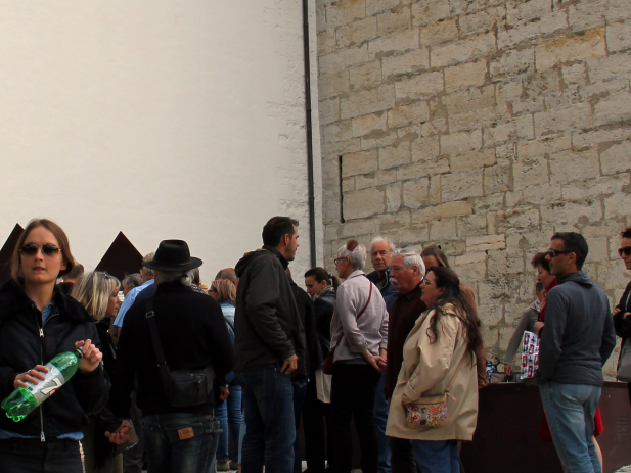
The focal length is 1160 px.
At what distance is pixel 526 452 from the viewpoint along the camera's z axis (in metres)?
7.61

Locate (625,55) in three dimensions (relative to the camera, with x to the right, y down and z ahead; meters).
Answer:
(3.20, -1.90, 12.81)

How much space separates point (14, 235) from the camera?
26.9 feet

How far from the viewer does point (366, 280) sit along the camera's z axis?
7.14 m

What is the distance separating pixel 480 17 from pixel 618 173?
2609mm

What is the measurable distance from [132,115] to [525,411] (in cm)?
762

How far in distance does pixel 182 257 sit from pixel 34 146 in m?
8.59

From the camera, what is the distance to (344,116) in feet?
51.1

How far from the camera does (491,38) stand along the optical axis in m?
14.0

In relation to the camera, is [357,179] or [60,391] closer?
[60,391]

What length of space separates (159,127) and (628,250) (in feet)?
29.0

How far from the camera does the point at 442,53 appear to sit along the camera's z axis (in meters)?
14.4

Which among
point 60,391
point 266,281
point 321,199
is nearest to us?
point 60,391

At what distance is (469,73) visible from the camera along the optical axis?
14.1 meters

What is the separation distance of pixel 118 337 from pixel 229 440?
338cm

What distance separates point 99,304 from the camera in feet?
13.1

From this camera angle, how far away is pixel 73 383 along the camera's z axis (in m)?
3.43

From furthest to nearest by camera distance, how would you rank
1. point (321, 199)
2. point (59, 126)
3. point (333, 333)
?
point (321, 199) → point (59, 126) → point (333, 333)

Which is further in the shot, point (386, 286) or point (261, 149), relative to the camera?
point (261, 149)

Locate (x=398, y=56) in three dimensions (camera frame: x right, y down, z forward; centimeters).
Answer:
(102, -227, 1499)

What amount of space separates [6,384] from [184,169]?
11323 mm

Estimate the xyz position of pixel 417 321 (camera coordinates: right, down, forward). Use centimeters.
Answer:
(51, 43, 607)

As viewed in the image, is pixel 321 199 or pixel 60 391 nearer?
pixel 60 391
